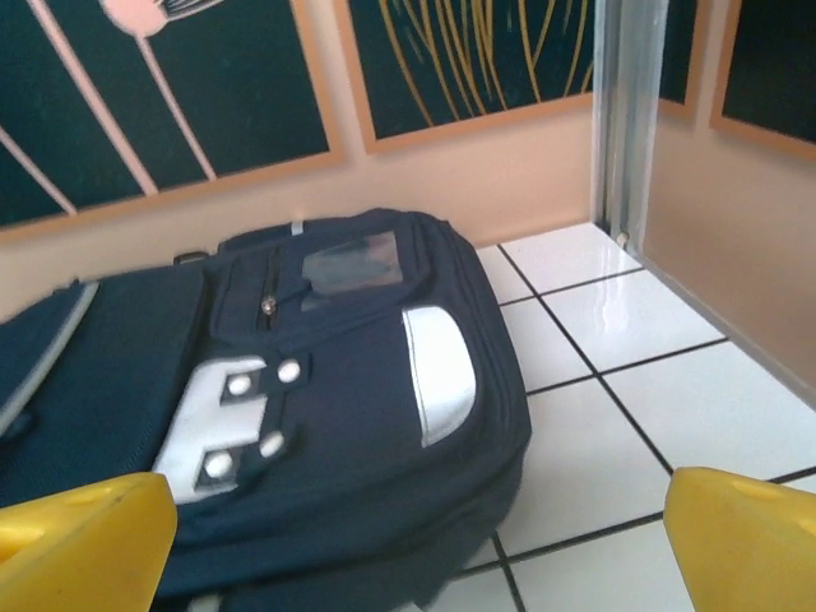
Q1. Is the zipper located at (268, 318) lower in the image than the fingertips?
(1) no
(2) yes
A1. (1) no

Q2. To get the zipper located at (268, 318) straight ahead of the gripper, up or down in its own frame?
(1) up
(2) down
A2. (2) down

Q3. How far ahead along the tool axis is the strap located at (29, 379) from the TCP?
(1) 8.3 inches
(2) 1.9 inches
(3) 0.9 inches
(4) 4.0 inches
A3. (1) 8.3 inches

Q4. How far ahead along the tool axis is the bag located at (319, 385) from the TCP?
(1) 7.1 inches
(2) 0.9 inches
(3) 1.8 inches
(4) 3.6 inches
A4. (1) 7.1 inches

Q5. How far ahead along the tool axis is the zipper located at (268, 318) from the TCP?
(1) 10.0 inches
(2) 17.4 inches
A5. (1) 10.0 inches

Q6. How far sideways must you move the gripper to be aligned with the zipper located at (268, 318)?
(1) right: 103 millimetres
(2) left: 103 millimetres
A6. (2) left: 103 millimetres

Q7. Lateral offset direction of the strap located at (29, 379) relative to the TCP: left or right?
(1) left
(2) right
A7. (1) left

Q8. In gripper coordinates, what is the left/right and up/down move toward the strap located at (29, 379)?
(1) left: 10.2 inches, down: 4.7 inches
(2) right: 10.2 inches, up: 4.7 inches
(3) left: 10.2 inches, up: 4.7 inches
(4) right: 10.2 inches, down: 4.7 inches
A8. (1) left: 10.2 inches, down: 4.7 inches

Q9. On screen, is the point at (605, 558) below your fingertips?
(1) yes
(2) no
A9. (1) yes

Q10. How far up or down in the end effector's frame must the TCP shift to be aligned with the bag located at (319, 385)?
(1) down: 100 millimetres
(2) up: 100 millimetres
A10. (1) down: 100 millimetres

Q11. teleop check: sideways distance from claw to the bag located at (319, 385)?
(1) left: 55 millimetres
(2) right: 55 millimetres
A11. (1) left: 55 millimetres

